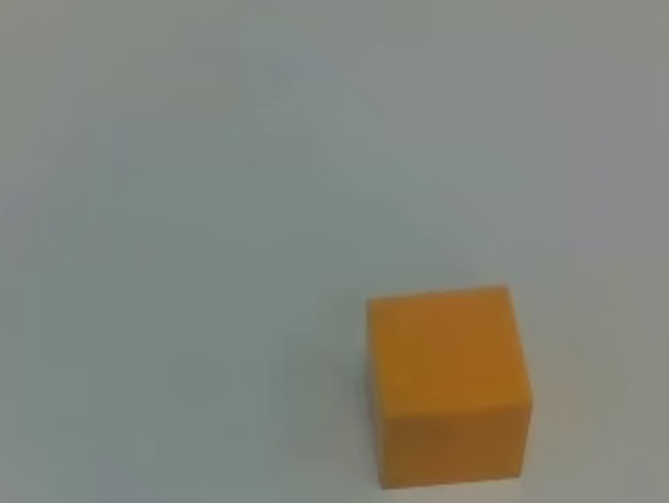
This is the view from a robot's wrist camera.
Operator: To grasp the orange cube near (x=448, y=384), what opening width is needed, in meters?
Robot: Close to 0.040 meters.
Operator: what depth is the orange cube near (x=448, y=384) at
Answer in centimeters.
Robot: Around 36.2 centimeters.
